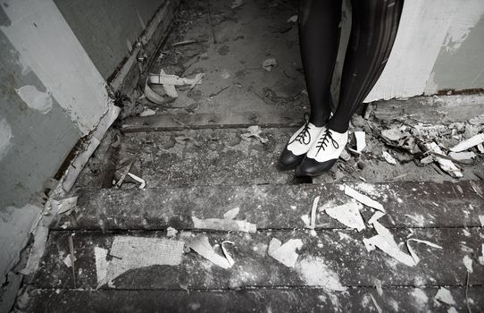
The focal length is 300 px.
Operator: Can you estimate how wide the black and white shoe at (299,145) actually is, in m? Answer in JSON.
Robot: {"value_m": 0.089}
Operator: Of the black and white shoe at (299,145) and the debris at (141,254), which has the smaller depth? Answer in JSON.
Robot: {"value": "debris"}
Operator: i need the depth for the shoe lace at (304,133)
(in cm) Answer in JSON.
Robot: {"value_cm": 124.5}
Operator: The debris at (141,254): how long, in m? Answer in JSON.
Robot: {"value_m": 0.276}
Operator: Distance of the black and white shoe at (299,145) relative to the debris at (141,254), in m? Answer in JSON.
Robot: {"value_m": 0.714}
